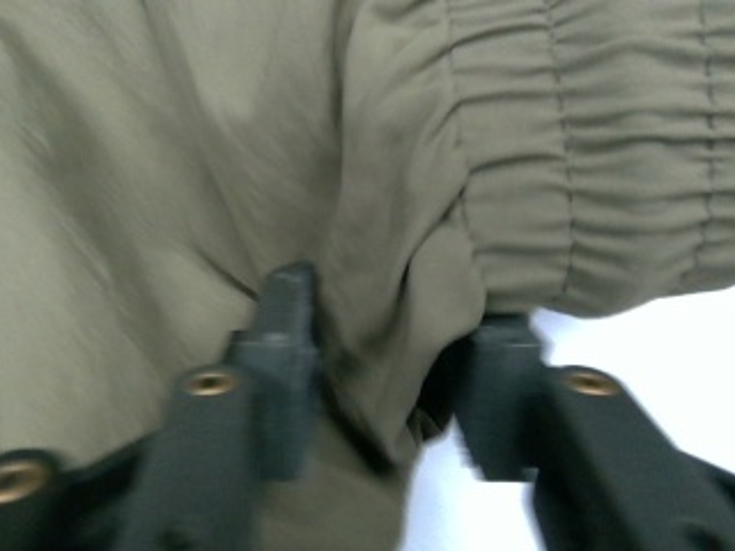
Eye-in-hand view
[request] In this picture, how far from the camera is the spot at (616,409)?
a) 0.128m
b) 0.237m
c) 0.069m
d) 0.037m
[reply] c
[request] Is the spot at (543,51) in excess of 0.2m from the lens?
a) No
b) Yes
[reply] a
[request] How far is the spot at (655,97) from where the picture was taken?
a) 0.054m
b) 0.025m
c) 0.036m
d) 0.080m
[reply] d
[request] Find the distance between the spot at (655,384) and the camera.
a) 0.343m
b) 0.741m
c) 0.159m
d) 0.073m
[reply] c
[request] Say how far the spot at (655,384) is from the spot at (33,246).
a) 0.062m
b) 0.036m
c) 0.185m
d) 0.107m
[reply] c
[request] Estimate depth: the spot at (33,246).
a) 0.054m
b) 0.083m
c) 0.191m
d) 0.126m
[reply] d
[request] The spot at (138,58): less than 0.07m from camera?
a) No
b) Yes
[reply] a
